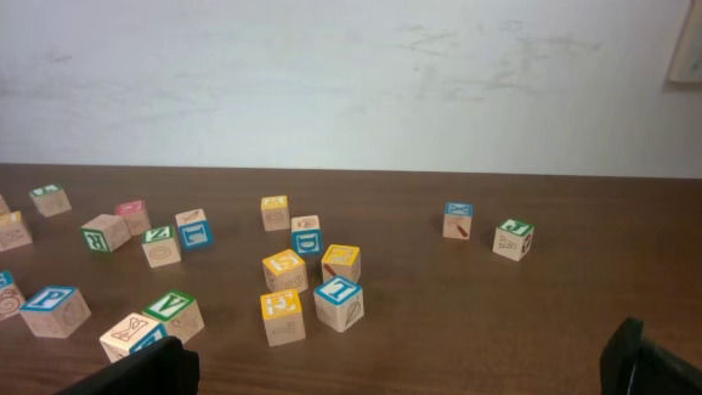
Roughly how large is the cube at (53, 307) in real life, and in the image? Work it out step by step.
True span ~ 4.3 cm
Opposite edges: (42, 291), (70, 333)
Span in pixels = sqrt((70 - 42)**2 + (333 - 291)**2) = 50 px
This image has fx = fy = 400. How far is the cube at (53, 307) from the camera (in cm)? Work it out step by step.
Distance = focal length * true span / span in pixels = 400 * 4.3 / 50 = 34.4 cm
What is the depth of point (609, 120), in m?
0.557
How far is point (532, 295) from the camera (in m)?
0.366
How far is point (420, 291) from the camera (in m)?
0.375
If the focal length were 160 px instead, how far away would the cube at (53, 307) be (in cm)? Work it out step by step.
Distance = focal length * true span / span in pixels = 160 * 4.3 / 50 = 13.8 cm
